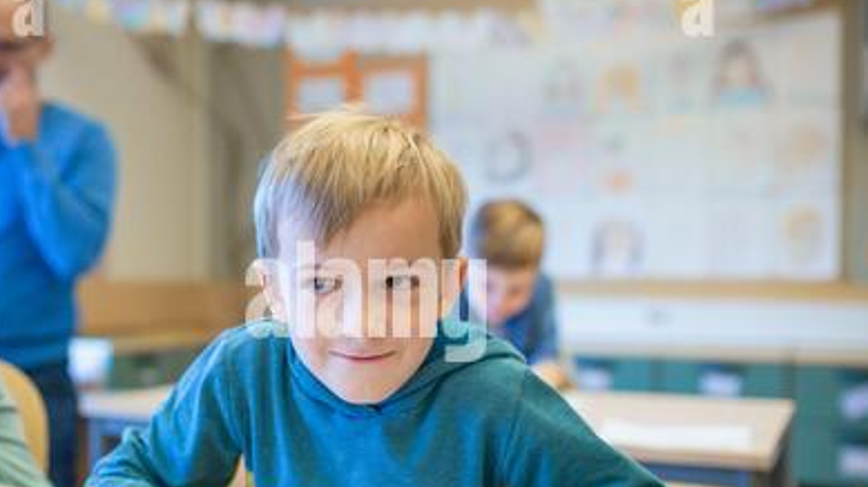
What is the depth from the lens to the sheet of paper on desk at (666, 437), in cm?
160.7
